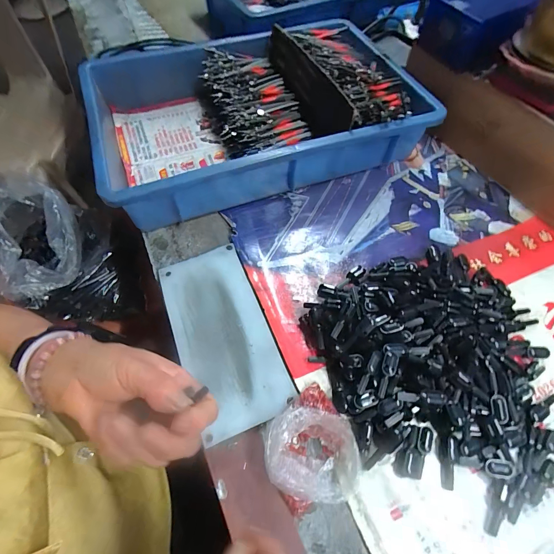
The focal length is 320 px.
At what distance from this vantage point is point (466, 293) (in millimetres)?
338

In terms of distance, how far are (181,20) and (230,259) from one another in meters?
0.711

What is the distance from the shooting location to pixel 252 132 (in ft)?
1.361

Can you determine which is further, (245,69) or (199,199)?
(245,69)

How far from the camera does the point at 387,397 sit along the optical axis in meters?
0.280

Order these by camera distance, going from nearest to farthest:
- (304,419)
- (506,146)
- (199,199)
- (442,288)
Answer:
1. (304,419)
2. (442,288)
3. (199,199)
4. (506,146)

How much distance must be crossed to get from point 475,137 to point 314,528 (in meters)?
0.519

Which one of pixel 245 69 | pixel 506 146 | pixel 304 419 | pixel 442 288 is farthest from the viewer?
pixel 245 69

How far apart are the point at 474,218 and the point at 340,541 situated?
0.394 metres

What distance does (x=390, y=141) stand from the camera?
16.04 inches

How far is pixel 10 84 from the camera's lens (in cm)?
103.3

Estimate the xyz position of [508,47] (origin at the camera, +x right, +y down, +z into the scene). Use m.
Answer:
(0.269, -0.267, 0.368)

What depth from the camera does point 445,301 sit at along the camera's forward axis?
12.95 inches

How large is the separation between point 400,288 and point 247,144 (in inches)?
10.53

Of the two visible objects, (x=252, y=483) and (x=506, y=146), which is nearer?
(x=252, y=483)

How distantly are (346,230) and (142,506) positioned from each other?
36.6 centimetres

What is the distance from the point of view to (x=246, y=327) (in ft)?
1.081

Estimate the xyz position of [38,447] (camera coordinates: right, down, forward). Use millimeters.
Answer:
(-181, 129, 240)

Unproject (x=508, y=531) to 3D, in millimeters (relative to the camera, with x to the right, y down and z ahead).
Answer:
(186, 205, 254)

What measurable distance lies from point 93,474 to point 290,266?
0.275 metres

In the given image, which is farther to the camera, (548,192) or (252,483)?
(548,192)

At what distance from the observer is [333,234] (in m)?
0.403

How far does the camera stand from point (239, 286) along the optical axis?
13.90 inches
